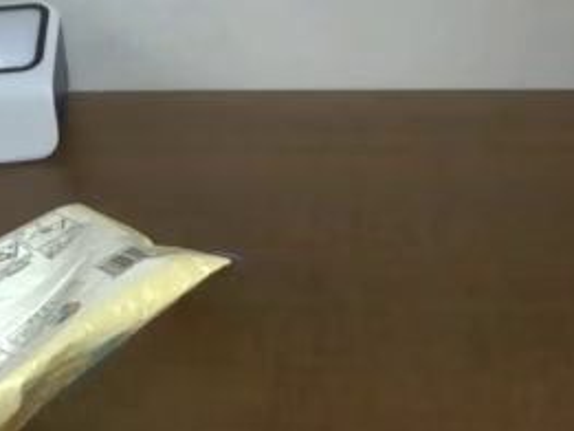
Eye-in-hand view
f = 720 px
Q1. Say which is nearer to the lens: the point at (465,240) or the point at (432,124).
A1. point at (465,240)

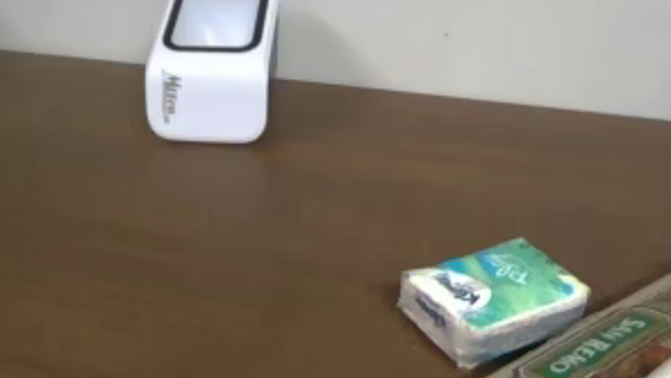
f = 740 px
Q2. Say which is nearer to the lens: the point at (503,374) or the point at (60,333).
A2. point at (503,374)

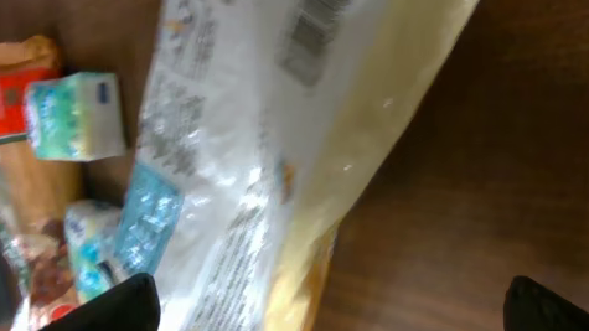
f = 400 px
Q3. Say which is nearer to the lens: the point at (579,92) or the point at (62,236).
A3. point at (579,92)

